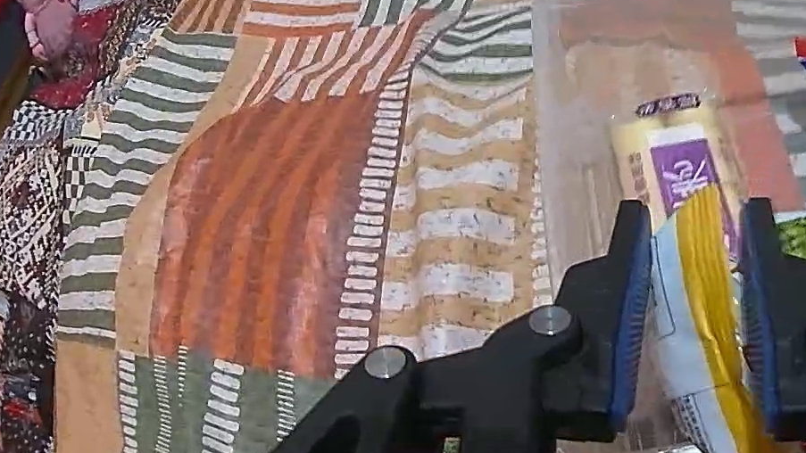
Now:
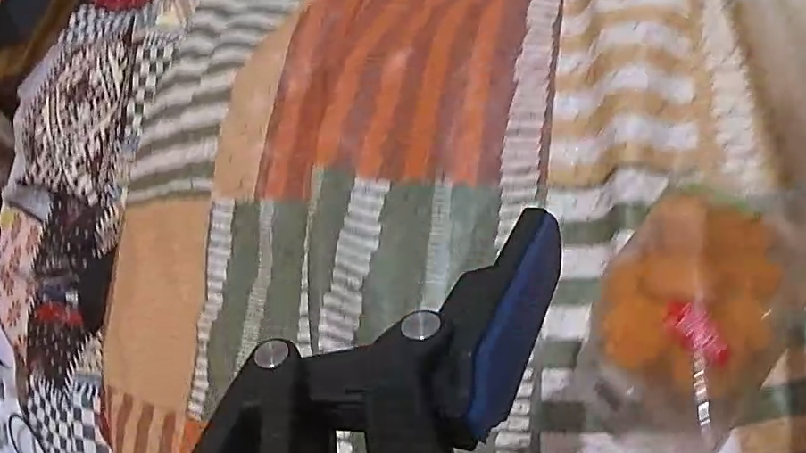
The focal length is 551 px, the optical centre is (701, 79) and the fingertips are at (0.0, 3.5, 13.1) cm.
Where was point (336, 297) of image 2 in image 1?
out of view
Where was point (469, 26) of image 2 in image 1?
[309, 190]
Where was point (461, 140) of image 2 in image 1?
[298, 328]
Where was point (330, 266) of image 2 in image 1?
[199, 446]
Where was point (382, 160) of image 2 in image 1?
[235, 341]
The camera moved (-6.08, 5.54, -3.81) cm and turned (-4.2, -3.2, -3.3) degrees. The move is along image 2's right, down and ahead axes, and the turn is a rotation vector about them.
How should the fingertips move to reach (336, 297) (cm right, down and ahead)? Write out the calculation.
In image 1: out of view, so can't triangulate
Depth ≈ 16.1 cm
Right of the camera ≈ -13.7 cm
Down from the camera ≈ 8.2 cm
From the fingertips = (right, down, depth) - fingertips = (-13.7, 8.2, 16.1) - (0.0, 3.5, 13.1) = (-13.7, 4.7, 3.0) cm
Is that point where the fingertips would close? no
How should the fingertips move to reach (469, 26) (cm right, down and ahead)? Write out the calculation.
In image 1: (309, 190)
Lens distortion: too large to triangulate
Depth ≈ 26.2 cm
Right of the camera ≈ -11.9 cm
Down from the camera ≈ -2.7 cm
From the fingertips = (right, down, depth) - fingertips = (-11.9, -2.7, 26.2) - (0.0, 3.5, 13.1) = (-11.9, -6.2, 13.1) cm
Is that point where the fingertips would close? no
